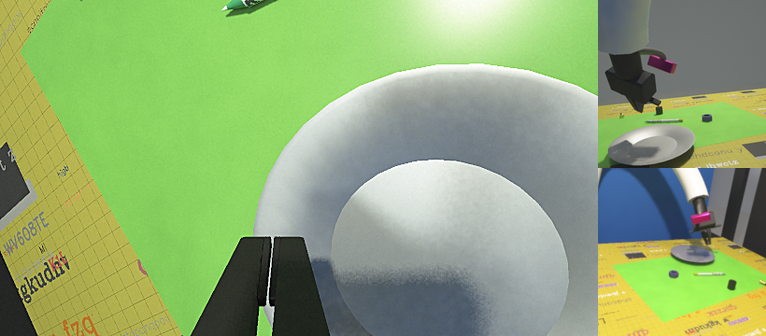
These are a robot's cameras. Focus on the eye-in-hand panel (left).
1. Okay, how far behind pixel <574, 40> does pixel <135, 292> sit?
10.3 cm
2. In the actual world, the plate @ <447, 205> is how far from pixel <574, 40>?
7.3 cm
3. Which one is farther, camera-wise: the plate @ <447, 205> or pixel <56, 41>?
pixel <56, 41>
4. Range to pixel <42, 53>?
22.4 cm
